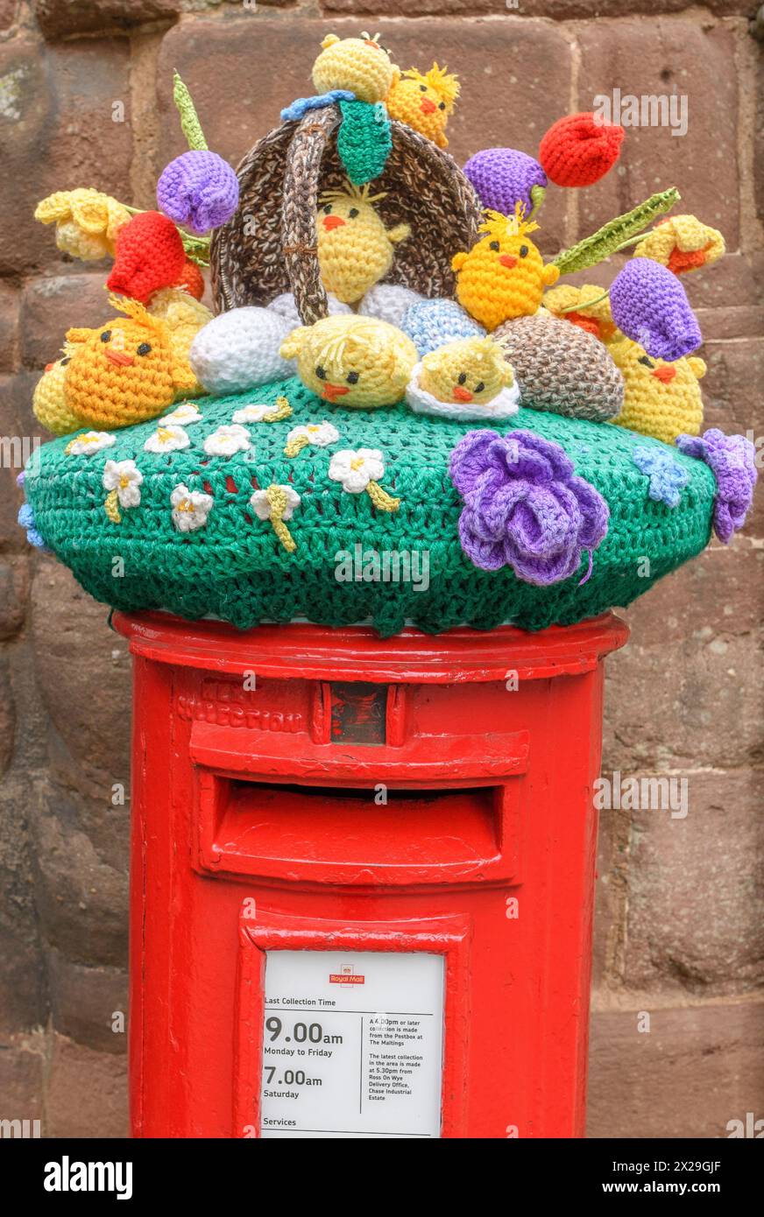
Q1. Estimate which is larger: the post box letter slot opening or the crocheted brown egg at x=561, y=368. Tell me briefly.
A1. I think the post box letter slot opening.

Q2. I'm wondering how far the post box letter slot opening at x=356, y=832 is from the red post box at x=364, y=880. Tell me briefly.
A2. Somewhere around 0.05 metres.

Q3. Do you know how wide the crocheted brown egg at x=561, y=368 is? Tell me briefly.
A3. I'd estimate 0.08 metres.

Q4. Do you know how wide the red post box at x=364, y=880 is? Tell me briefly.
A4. roughly 0.42 metres

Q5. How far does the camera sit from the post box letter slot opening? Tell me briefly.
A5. 1.45 metres, roughly.

